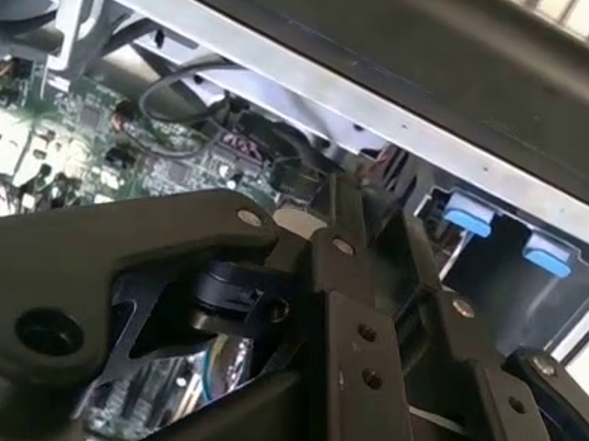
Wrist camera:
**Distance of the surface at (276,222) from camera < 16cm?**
yes

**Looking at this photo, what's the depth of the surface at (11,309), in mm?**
about 71mm

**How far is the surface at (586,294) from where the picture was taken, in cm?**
about 20.2cm

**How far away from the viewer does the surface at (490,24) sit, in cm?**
about 16.3cm

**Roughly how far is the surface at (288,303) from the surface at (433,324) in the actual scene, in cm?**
about 2.9cm

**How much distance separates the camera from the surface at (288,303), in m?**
about 0.111m

